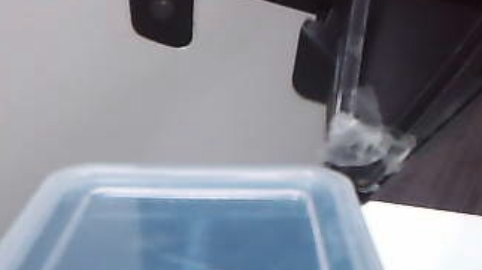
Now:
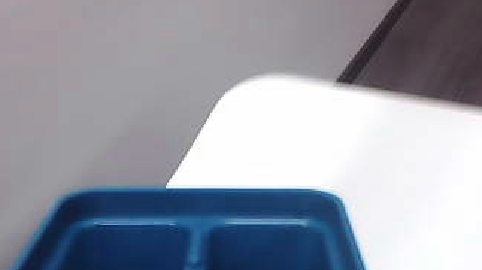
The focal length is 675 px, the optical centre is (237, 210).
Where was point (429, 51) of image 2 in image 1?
[438, 141]
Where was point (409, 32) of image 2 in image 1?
hidden
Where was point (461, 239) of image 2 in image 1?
out of view
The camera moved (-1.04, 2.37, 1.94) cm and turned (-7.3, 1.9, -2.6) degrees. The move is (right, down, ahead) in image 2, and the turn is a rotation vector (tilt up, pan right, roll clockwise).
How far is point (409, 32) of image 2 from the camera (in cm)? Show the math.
Same point in image 1: hidden, so can't triangulate
Depth ≈ 192.0 cm
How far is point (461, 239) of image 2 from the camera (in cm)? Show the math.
Same point in image 1: out of view, so can't triangulate
Depth ≈ 45.2 cm
